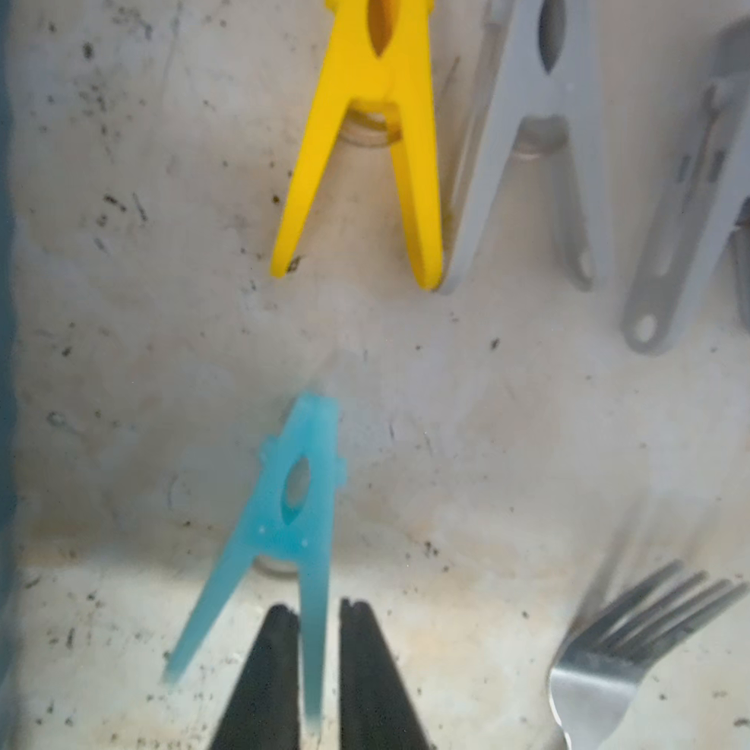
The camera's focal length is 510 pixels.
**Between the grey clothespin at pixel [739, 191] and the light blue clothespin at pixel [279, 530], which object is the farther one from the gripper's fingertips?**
grey clothespin

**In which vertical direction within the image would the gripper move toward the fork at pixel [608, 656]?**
down

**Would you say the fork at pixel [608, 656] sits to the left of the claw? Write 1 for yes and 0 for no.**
0

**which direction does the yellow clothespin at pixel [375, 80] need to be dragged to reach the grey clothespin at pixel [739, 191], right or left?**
right

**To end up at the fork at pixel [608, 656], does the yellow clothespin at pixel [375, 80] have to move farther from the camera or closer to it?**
farther

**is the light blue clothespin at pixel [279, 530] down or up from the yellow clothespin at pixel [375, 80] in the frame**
down

